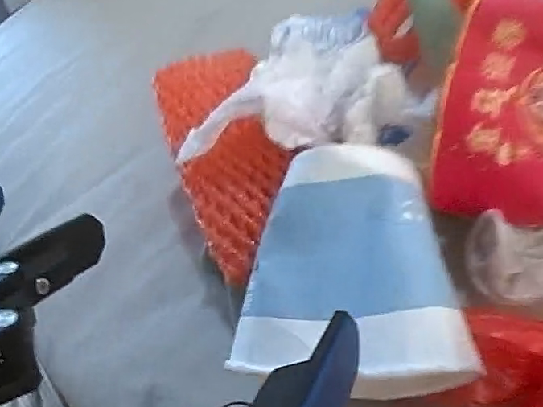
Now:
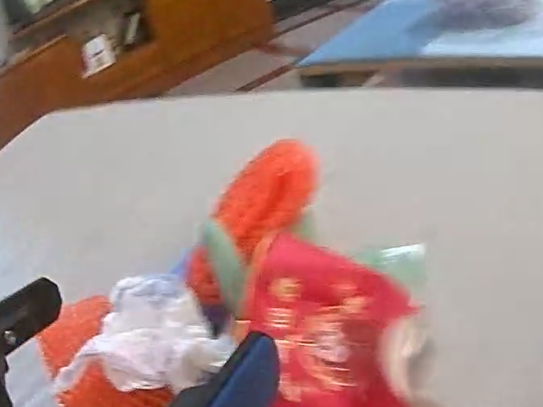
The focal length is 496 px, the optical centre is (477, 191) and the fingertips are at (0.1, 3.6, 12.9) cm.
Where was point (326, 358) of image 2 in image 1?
out of view
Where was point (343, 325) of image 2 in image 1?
out of view
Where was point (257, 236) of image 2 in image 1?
out of view
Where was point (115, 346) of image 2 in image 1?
[275, 89]
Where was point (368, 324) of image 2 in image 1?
out of view
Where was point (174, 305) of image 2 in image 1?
[346, 53]
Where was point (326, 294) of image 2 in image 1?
out of view
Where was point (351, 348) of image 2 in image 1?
out of view
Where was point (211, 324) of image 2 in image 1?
[401, 71]
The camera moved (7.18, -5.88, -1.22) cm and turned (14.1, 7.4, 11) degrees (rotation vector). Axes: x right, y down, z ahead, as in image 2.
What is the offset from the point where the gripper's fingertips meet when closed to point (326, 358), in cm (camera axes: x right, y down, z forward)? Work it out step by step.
In image 1: out of view, so can't triangulate
Depth ≈ 19.5 cm
Right of the camera ≈ -6.4 cm
Down from the camera ≈ 7.1 cm
From the fingertips = (right, down, depth) - fingertips = (-6.4, 7.1, 19.5) - (0.1, 3.6, 12.9) = (-6.5, 3.5, 6.6) cm
Between the fingers? no
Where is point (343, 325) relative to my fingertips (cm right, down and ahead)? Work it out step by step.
In image 1: out of view, so can't triangulate
Depth ≈ 20.2 cm
Right of the camera ≈ -5.8 cm
Down from the camera ≈ 5.8 cm
From the fingertips = (right, down, depth) - fingertips = (-5.8, 5.8, 20.2) - (0.1, 3.6, 12.9) = (-5.9, 2.2, 7.3) cm
Between the fingers? no
